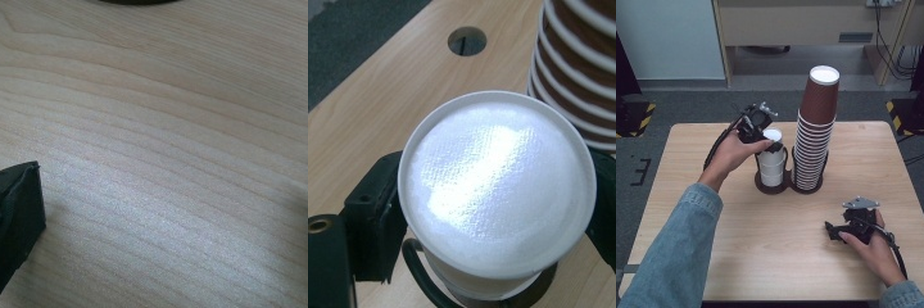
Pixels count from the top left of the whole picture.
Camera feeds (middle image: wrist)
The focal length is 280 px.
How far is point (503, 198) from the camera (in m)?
0.076
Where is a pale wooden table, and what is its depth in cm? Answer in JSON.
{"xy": [466, 40], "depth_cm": 35.3}
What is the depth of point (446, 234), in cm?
7.2
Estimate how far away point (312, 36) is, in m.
1.135
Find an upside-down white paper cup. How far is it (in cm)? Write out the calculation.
Position in the image: (497, 193)
Edges: (424, 246), (569, 122)
Span in the image = √((569 - 424)² + (246 - 122)²) = 191 px
Actual span ≈ 5.5 cm
Depth = focal length × actual span / span in the image = 280 × 5.5 / 191 = 8.1 cm
